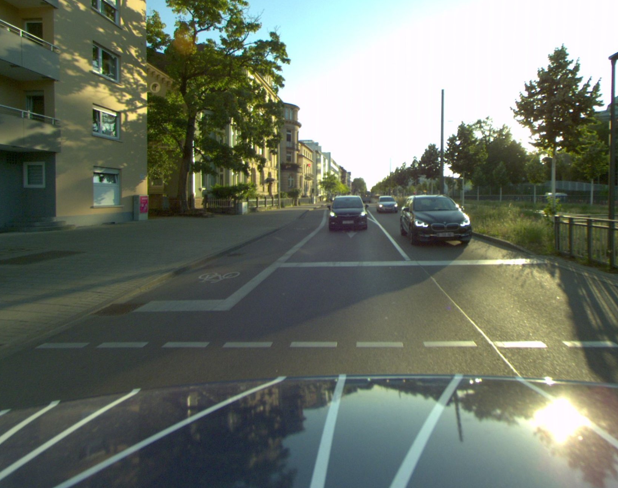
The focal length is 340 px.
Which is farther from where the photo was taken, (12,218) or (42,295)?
(12,218)

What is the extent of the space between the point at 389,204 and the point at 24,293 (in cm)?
2687

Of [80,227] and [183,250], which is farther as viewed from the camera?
[80,227]

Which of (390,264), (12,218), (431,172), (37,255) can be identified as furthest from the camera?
(431,172)

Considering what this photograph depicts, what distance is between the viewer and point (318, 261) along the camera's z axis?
30.3ft

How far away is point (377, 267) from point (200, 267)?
4243 mm

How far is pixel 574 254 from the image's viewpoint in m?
7.01

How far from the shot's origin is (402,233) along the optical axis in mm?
13552

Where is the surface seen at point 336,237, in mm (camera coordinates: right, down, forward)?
(1225, -303, 14142)

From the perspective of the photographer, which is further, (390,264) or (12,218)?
(12,218)

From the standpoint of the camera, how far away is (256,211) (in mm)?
30897

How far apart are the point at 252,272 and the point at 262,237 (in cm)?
588

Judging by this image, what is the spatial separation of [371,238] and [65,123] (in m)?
13.0

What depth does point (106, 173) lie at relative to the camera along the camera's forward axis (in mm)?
16743

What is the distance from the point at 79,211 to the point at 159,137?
33.4ft

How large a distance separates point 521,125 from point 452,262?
20.2 ft

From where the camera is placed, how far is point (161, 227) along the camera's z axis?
16801mm

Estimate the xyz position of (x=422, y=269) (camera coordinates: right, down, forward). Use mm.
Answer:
(2598, 556, 7614)

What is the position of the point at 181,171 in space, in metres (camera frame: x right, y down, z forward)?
(-9.58, -5.65, 26.96)

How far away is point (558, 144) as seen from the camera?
32.4ft

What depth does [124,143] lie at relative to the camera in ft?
57.8

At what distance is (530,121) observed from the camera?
9.82m

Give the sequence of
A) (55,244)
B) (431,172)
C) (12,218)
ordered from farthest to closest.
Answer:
(431,172), (12,218), (55,244)
